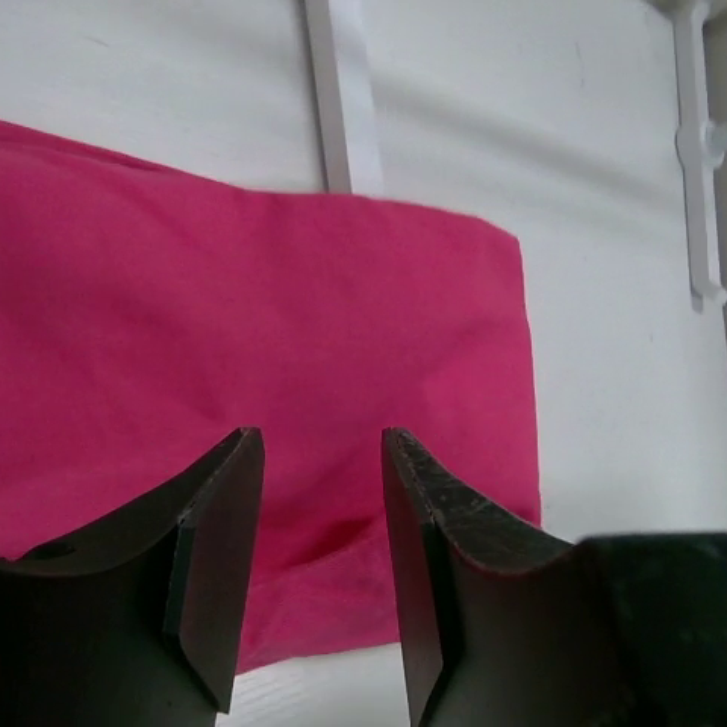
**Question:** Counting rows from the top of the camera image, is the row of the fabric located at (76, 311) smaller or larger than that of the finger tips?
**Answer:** Smaller.

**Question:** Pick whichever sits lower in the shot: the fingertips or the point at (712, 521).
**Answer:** The point at (712, 521).

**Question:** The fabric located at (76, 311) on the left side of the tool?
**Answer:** Yes.

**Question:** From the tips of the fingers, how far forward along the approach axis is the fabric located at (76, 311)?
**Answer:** 3.8 in.

